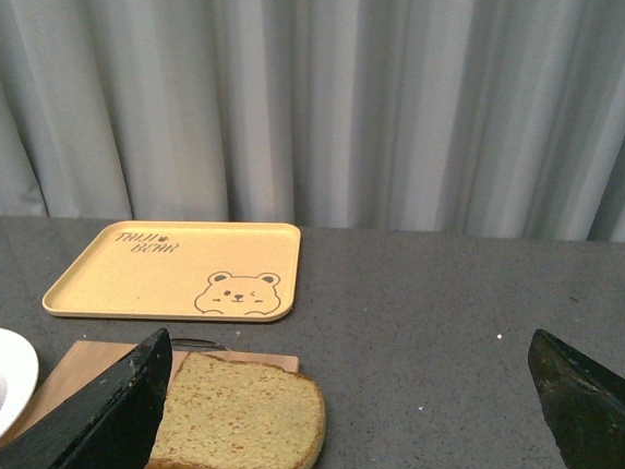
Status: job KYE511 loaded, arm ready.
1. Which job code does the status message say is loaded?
The loaded job code is KYE511.
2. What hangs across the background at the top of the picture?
A grey curtain
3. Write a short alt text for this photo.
A robot gripper's view of a dark table holding various kitchen items in front of a grey curtain.
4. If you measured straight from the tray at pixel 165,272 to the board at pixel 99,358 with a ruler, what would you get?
around 17.7 centimetres
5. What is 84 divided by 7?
84 divided by 7 is 12.
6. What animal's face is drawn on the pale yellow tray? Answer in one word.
Bear
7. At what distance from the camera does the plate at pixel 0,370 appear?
around 41.5 centimetres
